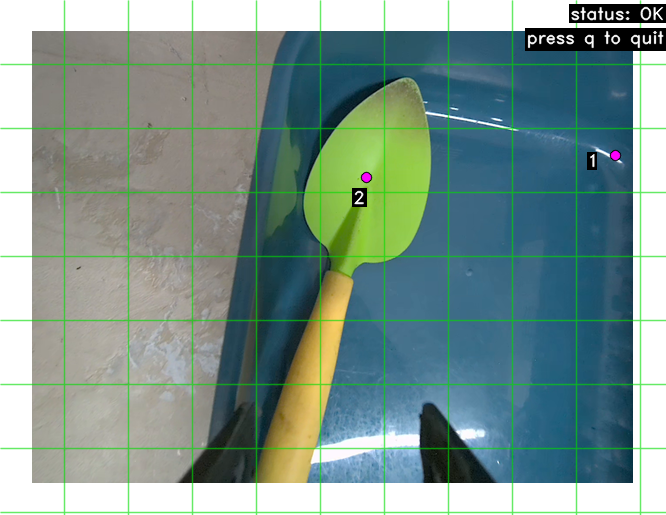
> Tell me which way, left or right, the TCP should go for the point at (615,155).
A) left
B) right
B) right
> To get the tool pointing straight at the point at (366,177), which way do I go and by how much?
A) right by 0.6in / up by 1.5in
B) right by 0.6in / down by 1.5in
A) right by 0.6in / up by 1.5in
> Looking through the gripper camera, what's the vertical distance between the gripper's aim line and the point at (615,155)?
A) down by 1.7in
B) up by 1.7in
B) up by 1.7in
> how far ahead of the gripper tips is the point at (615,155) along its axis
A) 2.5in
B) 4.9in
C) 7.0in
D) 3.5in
B) 4.9in
